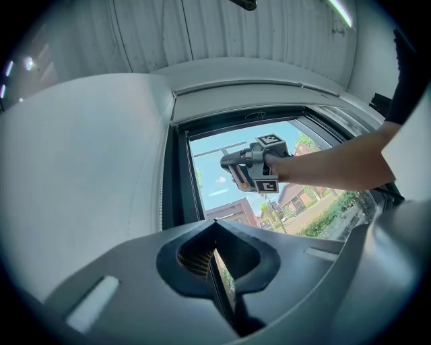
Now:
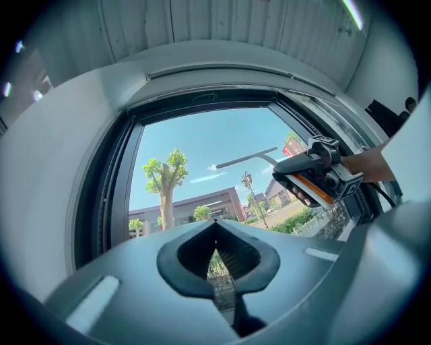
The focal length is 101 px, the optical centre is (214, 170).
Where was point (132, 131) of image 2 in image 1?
[188, 145]
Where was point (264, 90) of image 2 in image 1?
[295, 106]
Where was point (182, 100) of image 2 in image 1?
[235, 116]
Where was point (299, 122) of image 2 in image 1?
[328, 133]
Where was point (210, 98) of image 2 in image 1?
[258, 115]
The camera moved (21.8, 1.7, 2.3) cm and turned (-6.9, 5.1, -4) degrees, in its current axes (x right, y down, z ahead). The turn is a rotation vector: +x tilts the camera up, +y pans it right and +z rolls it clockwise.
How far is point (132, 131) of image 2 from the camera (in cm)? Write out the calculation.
Same point in image 1: (188, 145)
Lens distortion: too large to triangulate
Estimated depth: about 34.2 cm
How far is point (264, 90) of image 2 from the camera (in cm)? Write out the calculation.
Same point in image 1: (295, 106)
Lens distortion: too large to triangulate
Estimated depth: about 44.6 cm
